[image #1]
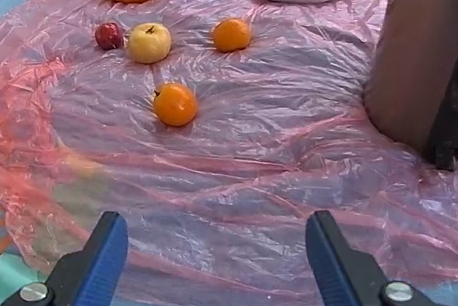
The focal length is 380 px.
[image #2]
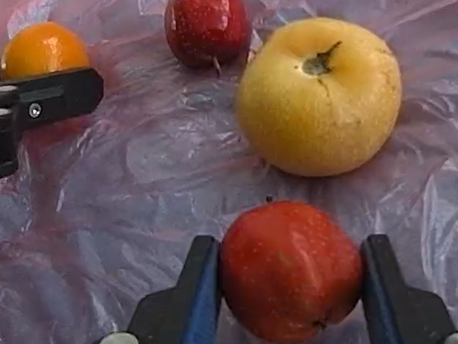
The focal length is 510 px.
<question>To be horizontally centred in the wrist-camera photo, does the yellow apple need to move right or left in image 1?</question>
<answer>Right</answer>
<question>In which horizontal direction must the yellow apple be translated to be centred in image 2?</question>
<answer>Left</answer>
